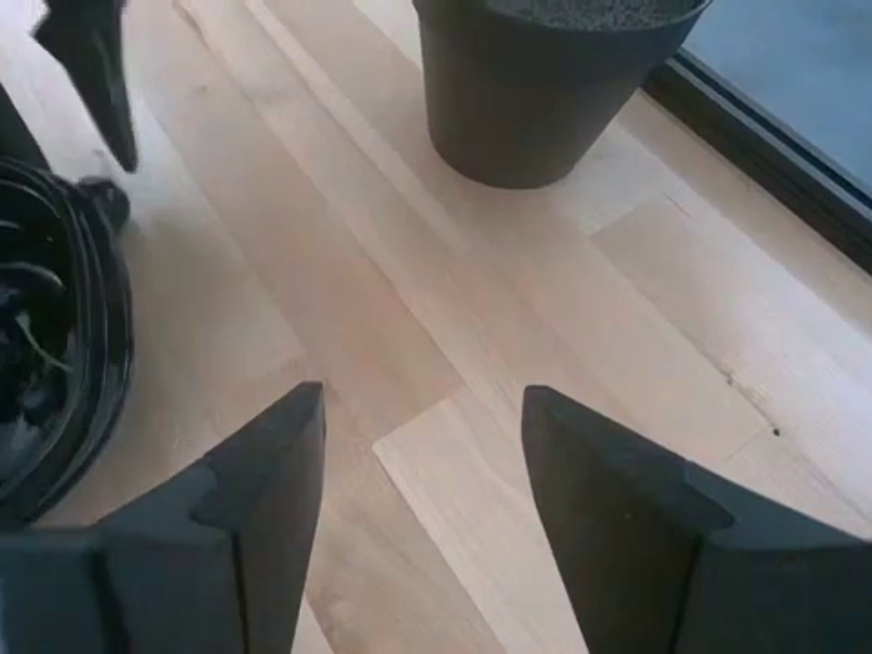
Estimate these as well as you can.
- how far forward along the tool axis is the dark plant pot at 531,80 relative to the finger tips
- 0.146 m
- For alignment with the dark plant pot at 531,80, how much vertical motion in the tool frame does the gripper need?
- 0.065 m up
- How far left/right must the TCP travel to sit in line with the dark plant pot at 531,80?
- 0.049 m right
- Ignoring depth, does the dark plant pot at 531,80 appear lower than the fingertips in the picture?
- no
